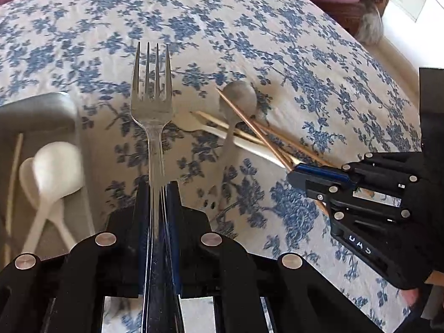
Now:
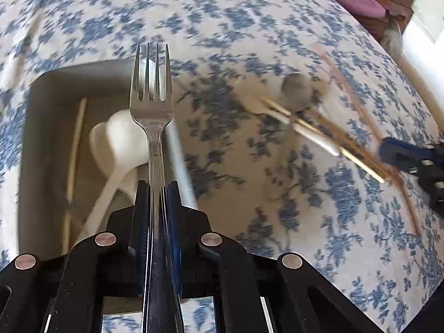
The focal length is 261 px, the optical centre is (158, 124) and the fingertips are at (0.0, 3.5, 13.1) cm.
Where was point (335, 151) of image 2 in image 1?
[283, 162]
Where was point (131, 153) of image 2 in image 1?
[54, 186]
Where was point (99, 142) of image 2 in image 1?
[27, 177]
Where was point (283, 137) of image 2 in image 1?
[220, 154]
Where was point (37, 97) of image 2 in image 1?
out of view
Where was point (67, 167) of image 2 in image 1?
[6, 201]
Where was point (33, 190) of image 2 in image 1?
out of view
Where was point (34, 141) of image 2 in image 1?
out of view
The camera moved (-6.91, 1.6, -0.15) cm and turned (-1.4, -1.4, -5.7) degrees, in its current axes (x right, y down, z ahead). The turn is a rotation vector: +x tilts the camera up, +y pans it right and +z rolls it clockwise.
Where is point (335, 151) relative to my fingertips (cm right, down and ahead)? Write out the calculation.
Same point in image 1: (283, 162)
Lens distortion: too large to triangulate
Estimated depth ~ 24.2 cm
Right of the camera ~ 20.0 cm
Down from the camera ~ 3.0 cm
From the fingertips = (right, down, depth) - fingertips = (20.0, 3.0, 24.2) - (0.0, 3.5, 13.1) = (20.0, -0.5, 11.1) cm
Is that point where the fingertips would close? no
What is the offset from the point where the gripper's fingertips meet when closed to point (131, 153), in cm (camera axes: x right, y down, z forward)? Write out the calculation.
Same point in image 1: (54, 186)
Lens distortion: too large to triangulate
Estimated depth ~ 21.3 cm
Right of the camera = (x - centre x) * depth / focal length = (131 - 158) * 21.3 / 261 = -2.2 cm
Down from the camera = (y - centre y) * depth / focal length = (153 - 124) * 21.3 / 261 = 2.4 cm
From the fingertips = (right, down, depth) - fingertips = (-2.2, 2.4, 21.3) - (0.0, 3.5, 13.1) = (-2.2, -1.1, 8.2) cm
Is that point where the fingertips would close? no
